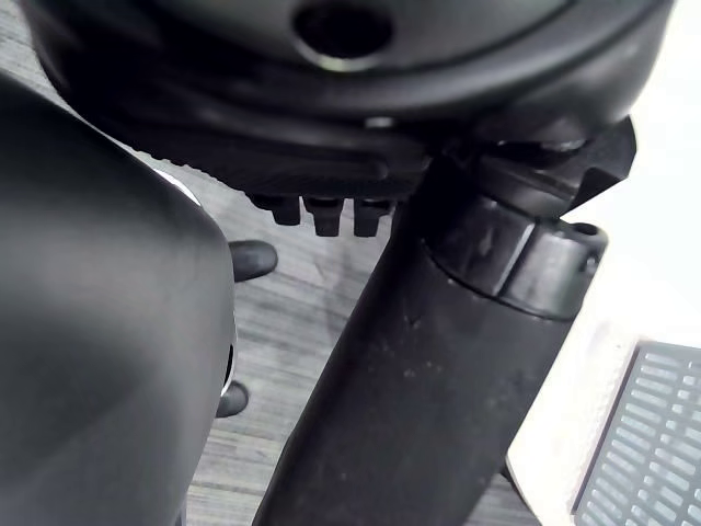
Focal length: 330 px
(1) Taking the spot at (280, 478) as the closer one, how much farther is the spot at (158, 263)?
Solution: 0.038 m
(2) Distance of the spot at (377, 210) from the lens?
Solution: 0.140 m
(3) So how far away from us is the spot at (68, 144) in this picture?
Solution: 0.097 m
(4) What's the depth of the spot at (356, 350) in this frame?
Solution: 0.073 m
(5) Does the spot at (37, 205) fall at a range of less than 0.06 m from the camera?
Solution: No
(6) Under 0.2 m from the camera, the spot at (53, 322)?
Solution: Yes
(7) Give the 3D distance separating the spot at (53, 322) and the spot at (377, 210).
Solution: 0.112 m
